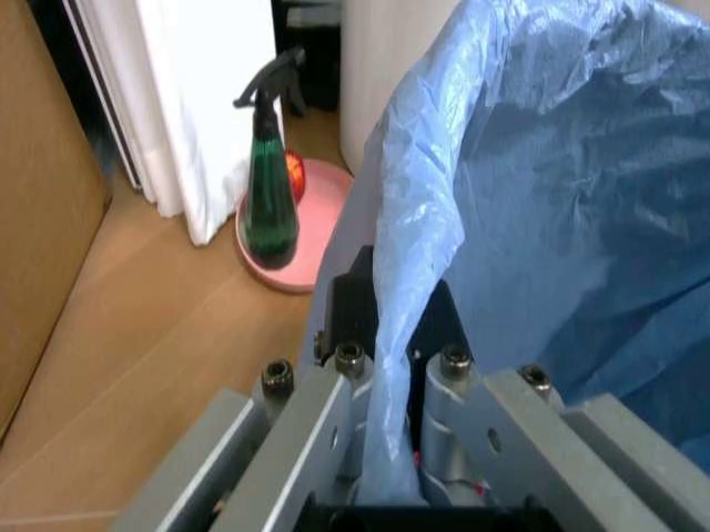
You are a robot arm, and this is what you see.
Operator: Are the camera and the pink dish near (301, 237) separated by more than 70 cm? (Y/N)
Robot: N.
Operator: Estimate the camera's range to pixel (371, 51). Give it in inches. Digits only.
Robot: 19.9
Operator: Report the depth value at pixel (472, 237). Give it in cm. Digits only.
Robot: 20.0
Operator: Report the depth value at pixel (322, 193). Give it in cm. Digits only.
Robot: 61.0
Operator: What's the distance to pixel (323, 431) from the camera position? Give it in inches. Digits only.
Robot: 2.9
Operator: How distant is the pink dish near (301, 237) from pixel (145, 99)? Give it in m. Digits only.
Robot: 0.249
